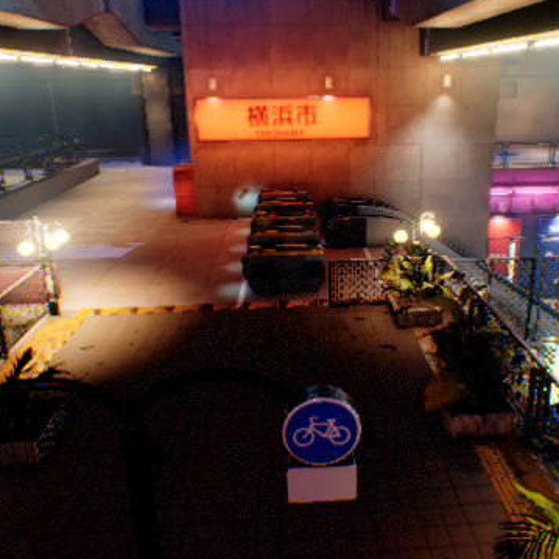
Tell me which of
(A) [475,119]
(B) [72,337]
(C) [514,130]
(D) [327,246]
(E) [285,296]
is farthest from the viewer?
(C) [514,130]

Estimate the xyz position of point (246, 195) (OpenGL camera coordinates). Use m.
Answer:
(-1.27, 3.50, -20.13)

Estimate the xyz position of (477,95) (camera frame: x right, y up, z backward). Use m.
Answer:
(7.88, 7.33, -18.43)

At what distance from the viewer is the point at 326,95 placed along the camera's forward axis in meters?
18.6

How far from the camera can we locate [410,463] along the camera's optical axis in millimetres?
7431

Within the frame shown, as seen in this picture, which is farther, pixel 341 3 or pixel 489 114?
pixel 489 114

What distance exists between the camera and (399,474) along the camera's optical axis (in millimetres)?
7259

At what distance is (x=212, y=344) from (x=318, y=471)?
288 inches

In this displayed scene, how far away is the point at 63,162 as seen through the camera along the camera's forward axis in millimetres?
30147

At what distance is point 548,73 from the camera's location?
40.6 m

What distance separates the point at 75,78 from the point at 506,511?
4635 cm

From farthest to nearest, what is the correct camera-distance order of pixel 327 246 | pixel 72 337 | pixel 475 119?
1. pixel 475 119
2. pixel 327 246
3. pixel 72 337

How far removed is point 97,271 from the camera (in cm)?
1529

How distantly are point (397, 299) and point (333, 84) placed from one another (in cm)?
1082

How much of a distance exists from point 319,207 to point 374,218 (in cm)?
452

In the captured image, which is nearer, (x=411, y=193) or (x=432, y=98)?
(x=432, y=98)

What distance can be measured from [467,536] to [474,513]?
0.38 meters

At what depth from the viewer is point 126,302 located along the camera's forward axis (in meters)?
13.1

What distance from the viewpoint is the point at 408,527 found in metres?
6.47

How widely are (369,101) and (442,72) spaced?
10.2ft

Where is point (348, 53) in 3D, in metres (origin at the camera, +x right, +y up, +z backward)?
(2.62, 8.65, -17.94)

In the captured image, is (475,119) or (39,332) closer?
(39,332)

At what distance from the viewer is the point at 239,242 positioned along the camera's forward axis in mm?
17390
